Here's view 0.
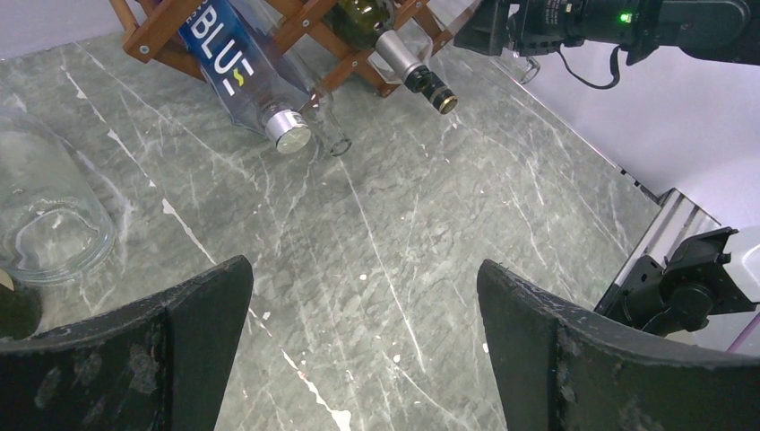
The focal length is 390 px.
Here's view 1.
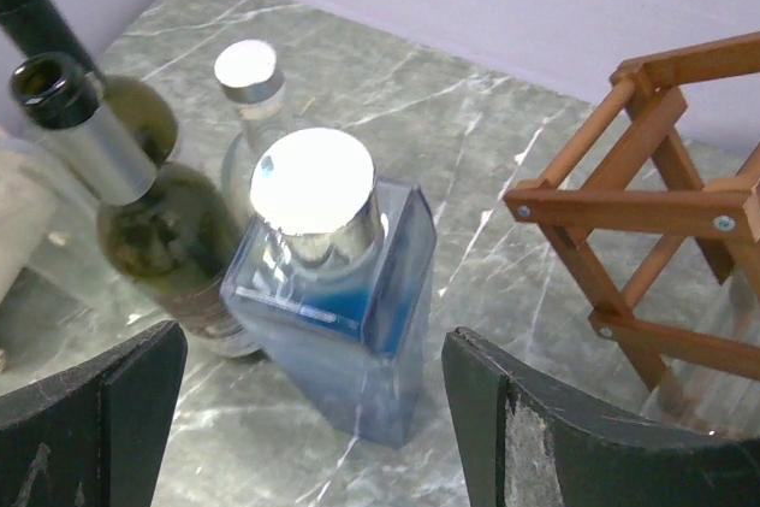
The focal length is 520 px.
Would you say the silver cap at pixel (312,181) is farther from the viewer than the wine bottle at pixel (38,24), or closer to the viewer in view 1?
Closer.

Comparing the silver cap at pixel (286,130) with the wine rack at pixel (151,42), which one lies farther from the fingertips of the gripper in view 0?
The wine rack.

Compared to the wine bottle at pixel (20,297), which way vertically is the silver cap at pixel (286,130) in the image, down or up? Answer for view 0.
Up.

